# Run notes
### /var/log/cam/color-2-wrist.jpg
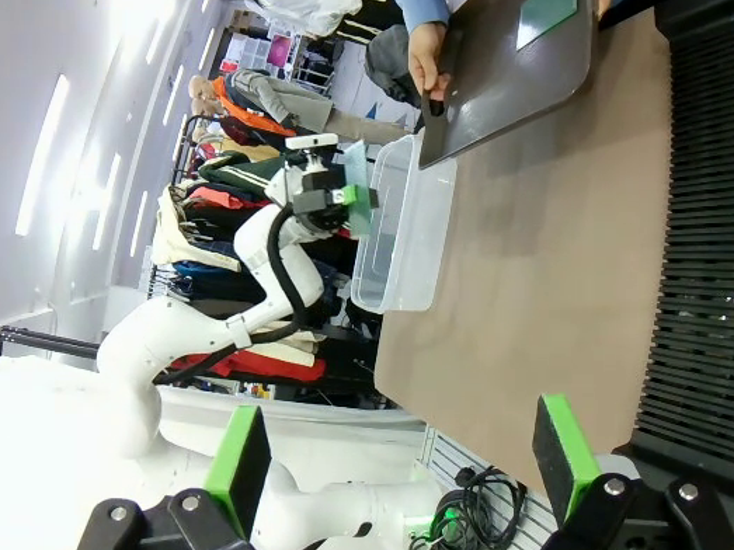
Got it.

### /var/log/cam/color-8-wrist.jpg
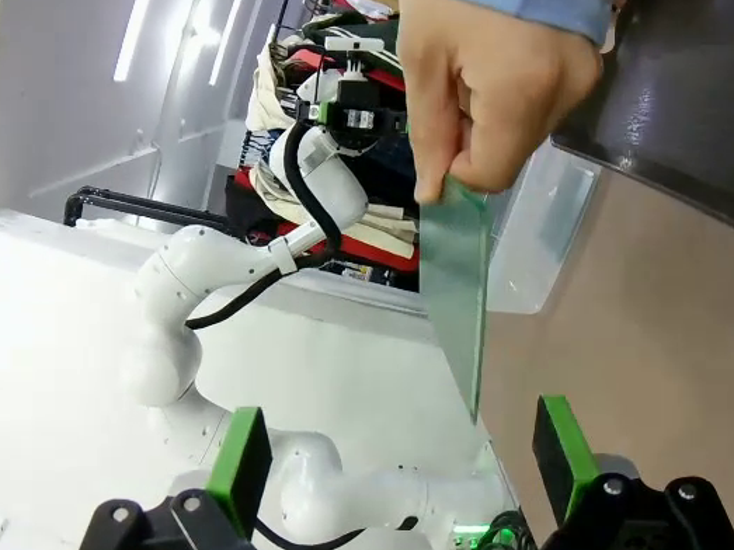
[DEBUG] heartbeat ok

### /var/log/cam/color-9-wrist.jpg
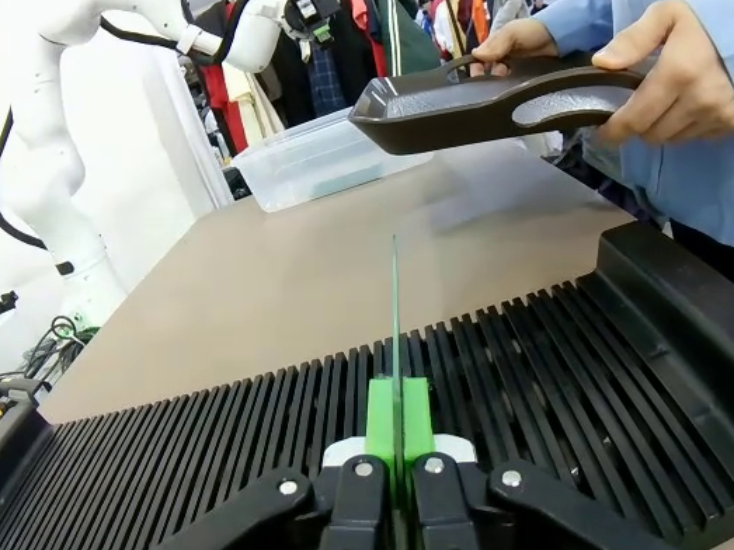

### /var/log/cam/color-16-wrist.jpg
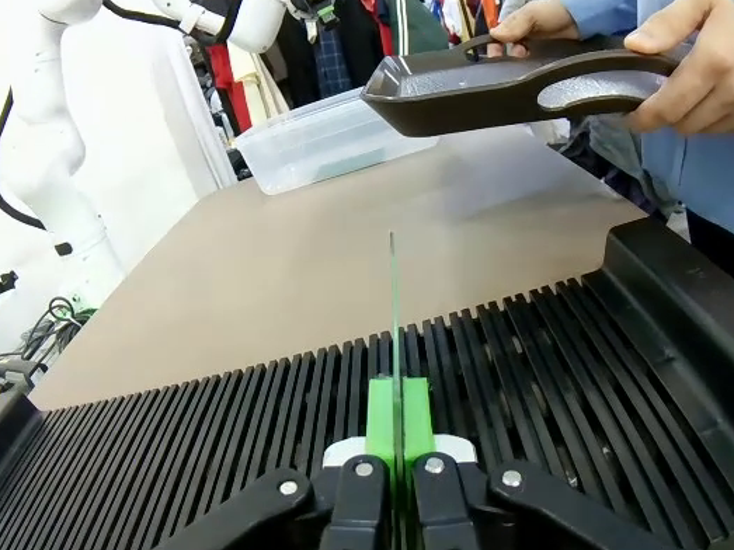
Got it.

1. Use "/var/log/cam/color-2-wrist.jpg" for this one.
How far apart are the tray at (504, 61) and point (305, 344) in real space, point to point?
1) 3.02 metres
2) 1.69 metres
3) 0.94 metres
2
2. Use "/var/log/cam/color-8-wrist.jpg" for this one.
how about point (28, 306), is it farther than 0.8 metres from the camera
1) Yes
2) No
1
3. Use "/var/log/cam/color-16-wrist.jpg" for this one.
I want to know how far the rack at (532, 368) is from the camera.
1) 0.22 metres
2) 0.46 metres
1
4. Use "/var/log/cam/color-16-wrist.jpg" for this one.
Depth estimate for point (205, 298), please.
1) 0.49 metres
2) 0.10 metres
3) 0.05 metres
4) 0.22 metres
1
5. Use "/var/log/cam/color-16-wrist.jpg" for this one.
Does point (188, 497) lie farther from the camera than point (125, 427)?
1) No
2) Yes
1
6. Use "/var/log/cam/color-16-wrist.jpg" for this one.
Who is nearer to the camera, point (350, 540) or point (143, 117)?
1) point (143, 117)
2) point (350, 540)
2
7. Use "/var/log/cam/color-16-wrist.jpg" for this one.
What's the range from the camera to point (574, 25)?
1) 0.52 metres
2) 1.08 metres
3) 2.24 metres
1
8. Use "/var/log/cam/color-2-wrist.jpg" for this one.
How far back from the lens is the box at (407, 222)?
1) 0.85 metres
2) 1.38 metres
1
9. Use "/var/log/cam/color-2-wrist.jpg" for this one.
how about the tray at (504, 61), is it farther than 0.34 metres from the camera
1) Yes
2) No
1
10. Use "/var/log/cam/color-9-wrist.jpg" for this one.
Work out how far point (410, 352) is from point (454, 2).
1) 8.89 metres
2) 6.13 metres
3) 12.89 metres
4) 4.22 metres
4
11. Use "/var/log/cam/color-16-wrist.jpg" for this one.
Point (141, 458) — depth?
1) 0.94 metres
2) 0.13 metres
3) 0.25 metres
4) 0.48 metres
3
